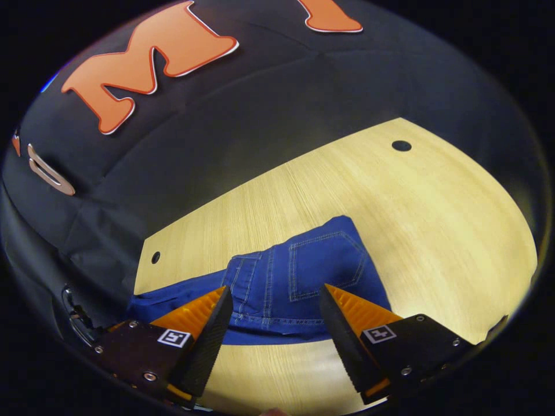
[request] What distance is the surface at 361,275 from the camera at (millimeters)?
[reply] Somewhere near 246 mm.
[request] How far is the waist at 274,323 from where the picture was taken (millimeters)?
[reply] Maybe 241 mm.
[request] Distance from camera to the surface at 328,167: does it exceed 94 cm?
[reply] no
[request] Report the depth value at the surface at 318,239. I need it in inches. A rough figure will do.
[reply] Roughly 13 in.
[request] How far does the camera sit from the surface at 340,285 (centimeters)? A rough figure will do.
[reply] About 25 cm.
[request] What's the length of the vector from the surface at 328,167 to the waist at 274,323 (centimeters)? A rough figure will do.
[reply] About 42 cm apart.
